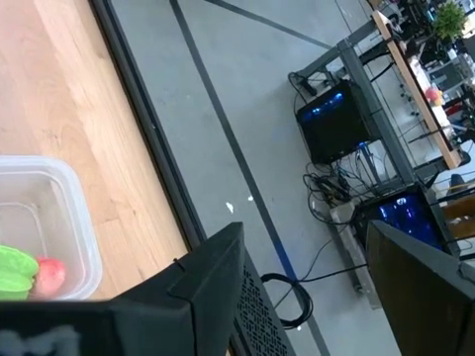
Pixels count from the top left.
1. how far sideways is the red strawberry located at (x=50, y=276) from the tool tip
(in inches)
left 7.4
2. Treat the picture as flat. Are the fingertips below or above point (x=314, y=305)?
above
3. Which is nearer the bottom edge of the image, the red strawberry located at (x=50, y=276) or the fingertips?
the red strawberry located at (x=50, y=276)
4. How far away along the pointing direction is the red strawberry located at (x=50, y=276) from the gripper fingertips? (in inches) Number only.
4.4
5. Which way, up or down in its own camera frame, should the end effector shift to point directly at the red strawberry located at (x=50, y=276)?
down
